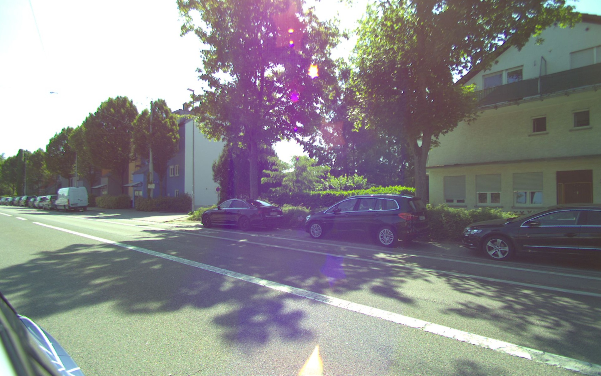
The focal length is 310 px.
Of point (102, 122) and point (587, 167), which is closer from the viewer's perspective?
point (587, 167)

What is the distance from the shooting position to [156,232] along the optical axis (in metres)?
13.9

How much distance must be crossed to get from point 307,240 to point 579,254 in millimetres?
7388

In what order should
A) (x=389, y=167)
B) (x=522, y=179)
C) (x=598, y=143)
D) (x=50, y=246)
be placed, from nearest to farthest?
(x=50, y=246), (x=598, y=143), (x=522, y=179), (x=389, y=167)

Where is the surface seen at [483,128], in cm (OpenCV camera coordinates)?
(1042, -315, 1732)

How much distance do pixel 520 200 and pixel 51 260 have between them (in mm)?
19519

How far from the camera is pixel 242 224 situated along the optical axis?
14235 mm

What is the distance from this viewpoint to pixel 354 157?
32931 mm

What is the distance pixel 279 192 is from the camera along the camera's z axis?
22.6m

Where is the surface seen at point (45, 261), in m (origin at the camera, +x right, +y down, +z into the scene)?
(-5.72, 1.65, 7.13)

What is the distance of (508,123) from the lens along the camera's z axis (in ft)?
53.9

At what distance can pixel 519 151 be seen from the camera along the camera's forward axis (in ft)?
52.5

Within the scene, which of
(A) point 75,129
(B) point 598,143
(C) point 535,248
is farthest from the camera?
(A) point 75,129

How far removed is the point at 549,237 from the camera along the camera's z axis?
7.12 meters

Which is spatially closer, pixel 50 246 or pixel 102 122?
pixel 50 246

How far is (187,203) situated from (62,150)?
1294 inches

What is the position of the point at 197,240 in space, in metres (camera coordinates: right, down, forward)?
(-3.37, 1.79, 10.66)

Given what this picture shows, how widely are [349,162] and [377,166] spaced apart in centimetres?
408

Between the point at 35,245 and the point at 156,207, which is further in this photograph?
the point at 156,207

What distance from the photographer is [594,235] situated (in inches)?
260

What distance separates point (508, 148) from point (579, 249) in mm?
11381

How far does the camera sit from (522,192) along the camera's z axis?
16149mm

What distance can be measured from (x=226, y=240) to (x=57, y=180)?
205 feet
